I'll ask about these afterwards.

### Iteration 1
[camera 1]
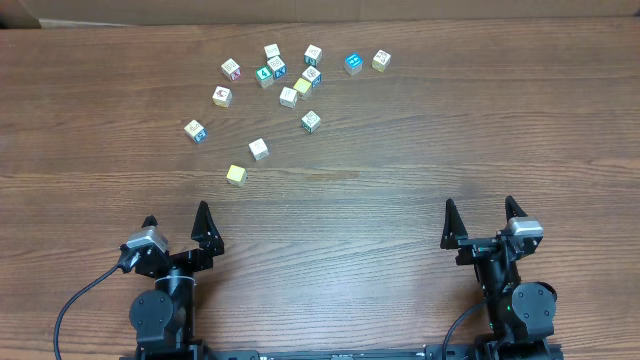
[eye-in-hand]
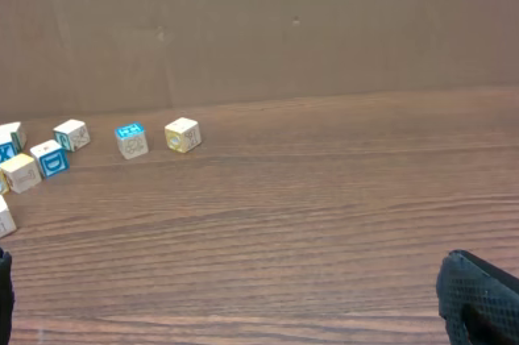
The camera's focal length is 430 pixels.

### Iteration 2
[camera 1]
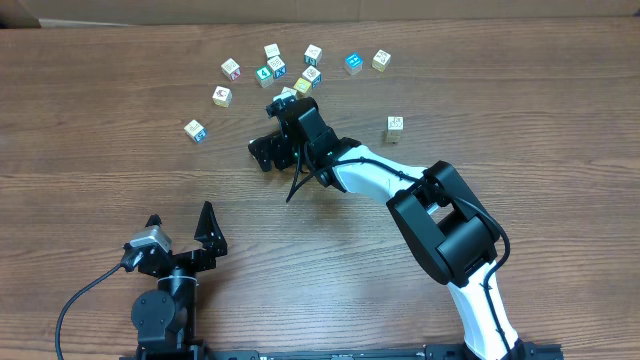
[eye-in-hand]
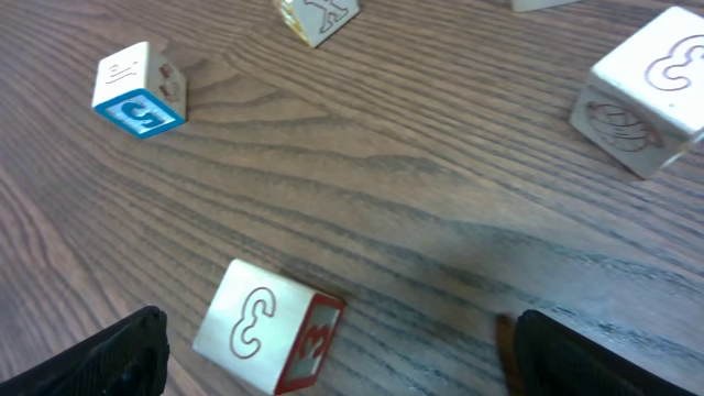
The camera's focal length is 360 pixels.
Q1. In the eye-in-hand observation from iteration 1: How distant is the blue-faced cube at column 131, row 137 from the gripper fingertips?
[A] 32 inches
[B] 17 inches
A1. B

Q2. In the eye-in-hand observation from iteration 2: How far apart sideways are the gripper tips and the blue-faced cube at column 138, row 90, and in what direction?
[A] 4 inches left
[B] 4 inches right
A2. A

